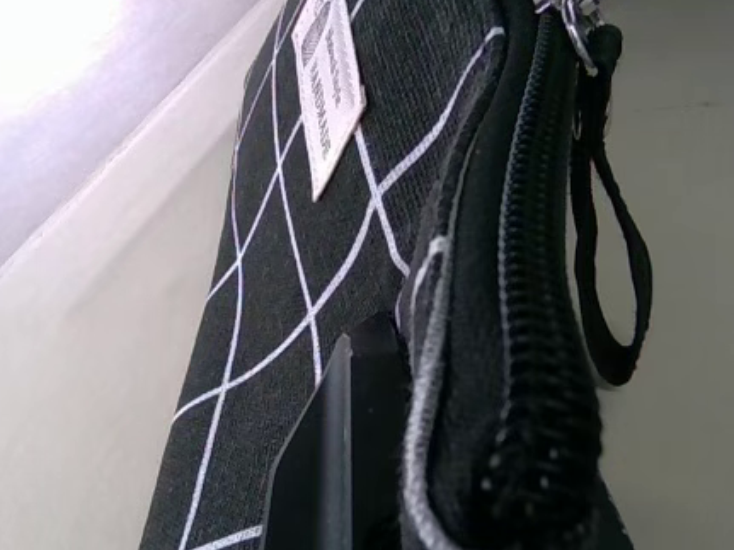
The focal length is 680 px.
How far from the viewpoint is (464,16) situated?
92mm

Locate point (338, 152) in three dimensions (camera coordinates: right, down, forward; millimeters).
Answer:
(-5, -22, 124)

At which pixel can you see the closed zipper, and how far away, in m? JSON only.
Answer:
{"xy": [535, 239], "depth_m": 0.064}

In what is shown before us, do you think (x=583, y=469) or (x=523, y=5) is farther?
(x=523, y=5)

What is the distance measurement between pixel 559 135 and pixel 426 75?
0.111 feet

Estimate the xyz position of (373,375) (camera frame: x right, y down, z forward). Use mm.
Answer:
(1, 11, 71)

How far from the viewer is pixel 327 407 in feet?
0.235

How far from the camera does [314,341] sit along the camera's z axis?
0.380ft

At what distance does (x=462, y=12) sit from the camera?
0.303 feet

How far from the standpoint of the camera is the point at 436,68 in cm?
9.7

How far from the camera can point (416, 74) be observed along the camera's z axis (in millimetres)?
104

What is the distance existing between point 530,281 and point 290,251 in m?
0.079

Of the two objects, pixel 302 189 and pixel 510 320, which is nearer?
pixel 510 320

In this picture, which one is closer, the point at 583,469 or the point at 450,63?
the point at 583,469

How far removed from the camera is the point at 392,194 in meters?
0.104

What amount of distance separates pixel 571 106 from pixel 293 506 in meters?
0.053

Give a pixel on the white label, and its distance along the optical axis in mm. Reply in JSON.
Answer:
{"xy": [329, 75], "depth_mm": 133}

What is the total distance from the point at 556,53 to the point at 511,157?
0.019 meters

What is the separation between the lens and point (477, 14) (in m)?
0.089
